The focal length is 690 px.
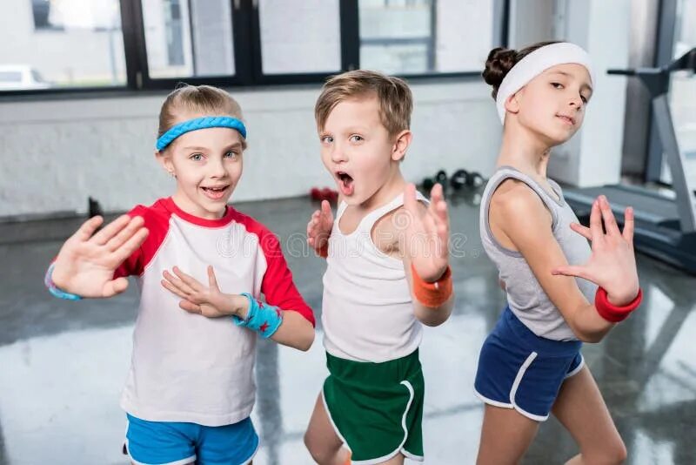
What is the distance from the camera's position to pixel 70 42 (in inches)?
212

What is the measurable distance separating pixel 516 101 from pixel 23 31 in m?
4.80

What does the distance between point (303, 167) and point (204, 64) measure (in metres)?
1.20

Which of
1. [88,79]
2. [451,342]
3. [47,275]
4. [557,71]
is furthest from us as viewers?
[88,79]

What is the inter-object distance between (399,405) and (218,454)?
0.40 metres

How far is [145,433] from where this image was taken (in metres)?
1.40

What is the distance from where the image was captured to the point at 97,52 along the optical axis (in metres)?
5.46

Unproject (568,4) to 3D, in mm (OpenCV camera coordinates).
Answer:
(1874, -1933, 5824)

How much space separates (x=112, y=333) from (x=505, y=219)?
2323 mm

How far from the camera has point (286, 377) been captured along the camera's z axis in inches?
108

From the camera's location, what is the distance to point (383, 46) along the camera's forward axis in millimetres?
6164

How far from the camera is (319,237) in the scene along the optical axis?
166cm

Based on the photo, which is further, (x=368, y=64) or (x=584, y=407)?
(x=368, y=64)

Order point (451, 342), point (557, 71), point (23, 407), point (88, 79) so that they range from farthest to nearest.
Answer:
point (88, 79) → point (451, 342) → point (23, 407) → point (557, 71)

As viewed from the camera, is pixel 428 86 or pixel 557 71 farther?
pixel 428 86

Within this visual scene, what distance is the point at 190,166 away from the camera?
1.37m

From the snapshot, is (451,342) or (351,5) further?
(351,5)

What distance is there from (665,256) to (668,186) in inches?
59.1

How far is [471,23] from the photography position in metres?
6.32

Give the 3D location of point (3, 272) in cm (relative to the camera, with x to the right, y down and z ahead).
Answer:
(-208, 24, 414)

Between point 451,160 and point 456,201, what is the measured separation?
0.85 meters

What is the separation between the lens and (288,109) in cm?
581

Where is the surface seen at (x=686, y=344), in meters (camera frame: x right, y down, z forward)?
(1.47, 0.48, 2.97)
